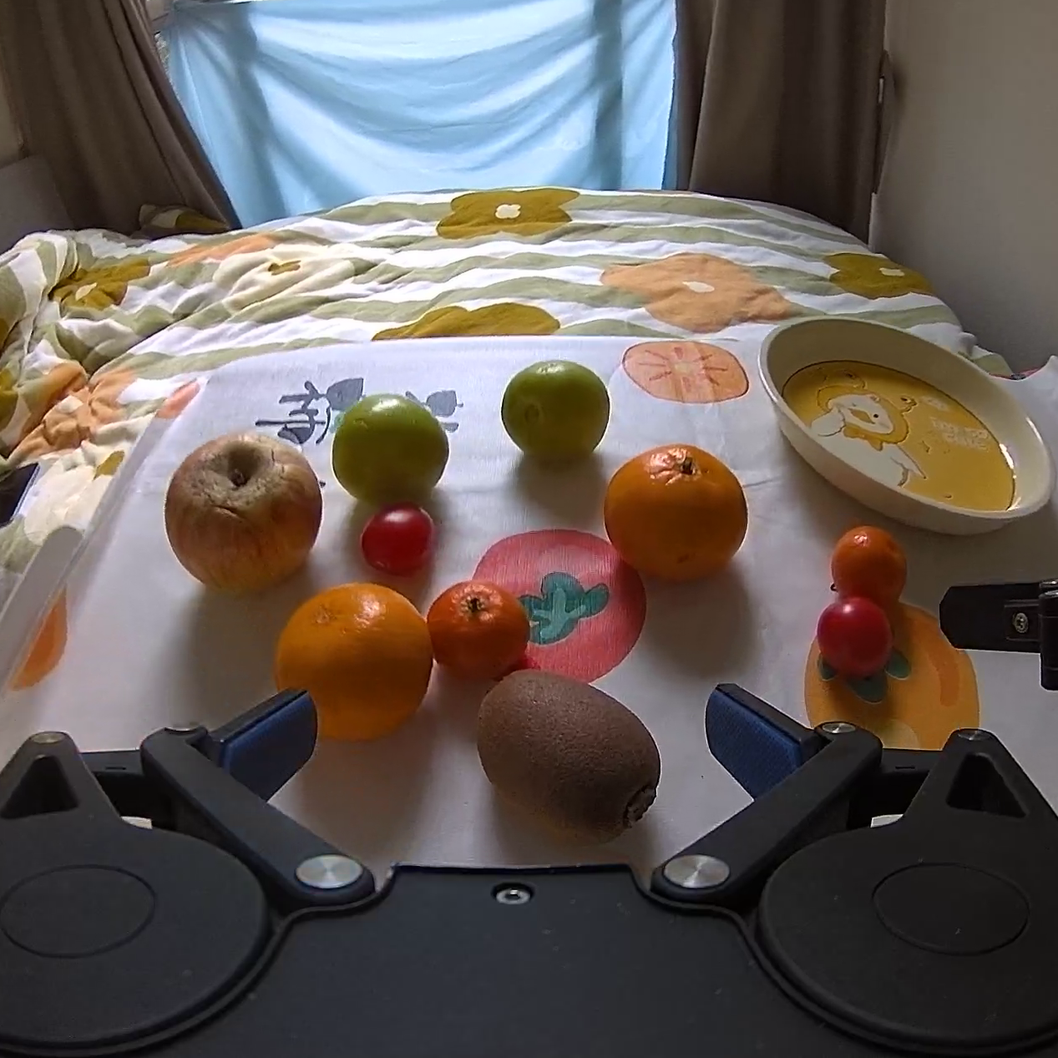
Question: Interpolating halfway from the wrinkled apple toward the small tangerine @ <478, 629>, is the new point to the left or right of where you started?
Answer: right

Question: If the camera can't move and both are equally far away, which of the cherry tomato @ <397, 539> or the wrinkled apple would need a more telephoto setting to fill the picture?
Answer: the cherry tomato

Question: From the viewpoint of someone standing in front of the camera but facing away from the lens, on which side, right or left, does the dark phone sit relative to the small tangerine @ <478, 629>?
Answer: left

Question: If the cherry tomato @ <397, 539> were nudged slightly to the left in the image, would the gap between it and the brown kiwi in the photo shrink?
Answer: no

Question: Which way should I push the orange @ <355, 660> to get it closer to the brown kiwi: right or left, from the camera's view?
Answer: right

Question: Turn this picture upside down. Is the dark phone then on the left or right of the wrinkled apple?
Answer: right

